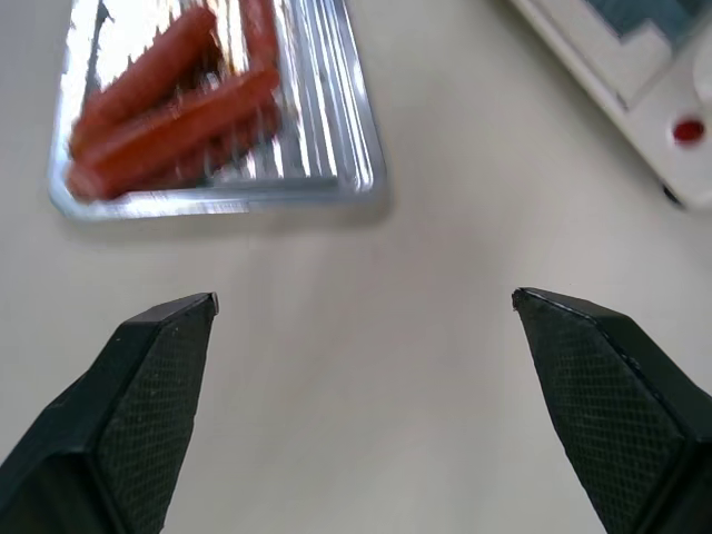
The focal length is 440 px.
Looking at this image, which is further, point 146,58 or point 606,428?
point 146,58

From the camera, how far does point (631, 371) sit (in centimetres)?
6.4

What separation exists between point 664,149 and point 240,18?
0.687 feet

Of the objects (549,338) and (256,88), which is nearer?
(549,338)

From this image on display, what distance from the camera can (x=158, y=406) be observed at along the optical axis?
0.069 m

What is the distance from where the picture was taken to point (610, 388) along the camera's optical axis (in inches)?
2.66

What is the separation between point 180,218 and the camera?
0.593 ft

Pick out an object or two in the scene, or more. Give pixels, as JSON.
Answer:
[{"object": "tray", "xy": [316, 106]}]

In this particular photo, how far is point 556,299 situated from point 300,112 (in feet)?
0.504

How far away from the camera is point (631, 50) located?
20.4 centimetres

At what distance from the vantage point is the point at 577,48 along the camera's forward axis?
22.3 centimetres

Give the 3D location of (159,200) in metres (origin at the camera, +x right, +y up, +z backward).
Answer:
(-0.074, 0.026, -0.171)

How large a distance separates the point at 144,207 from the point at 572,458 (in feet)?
0.524

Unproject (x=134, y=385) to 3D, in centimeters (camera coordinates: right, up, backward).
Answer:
(-3.1, -1.7, -6.2)

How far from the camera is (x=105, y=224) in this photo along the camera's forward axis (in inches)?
6.79

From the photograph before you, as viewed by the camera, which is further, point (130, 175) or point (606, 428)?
point (130, 175)

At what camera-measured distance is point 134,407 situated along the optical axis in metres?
0.062
